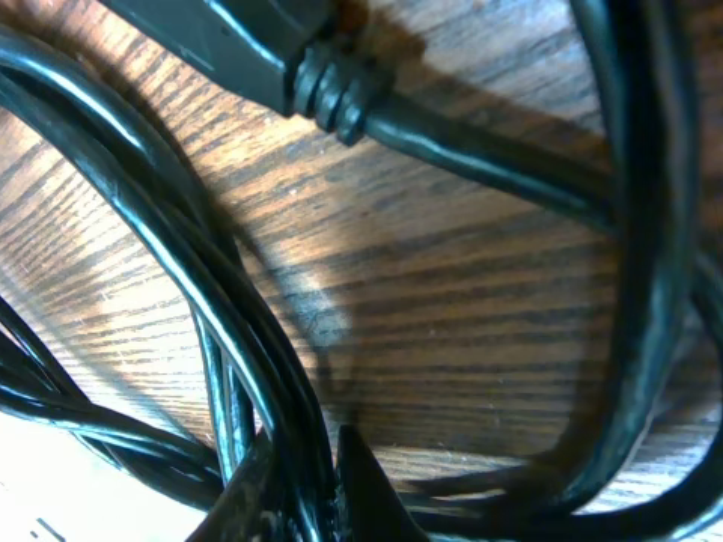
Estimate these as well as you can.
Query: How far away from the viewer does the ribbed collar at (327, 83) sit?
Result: 0.046 meters.
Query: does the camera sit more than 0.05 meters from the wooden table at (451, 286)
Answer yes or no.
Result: Yes.
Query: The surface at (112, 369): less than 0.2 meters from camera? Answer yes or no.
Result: Yes.
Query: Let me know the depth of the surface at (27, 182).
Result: 0.099 meters.
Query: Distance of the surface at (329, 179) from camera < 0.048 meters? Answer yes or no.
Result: No.
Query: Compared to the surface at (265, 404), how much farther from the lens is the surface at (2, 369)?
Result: 0.065 meters.
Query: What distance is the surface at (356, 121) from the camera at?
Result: 0.048 meters.
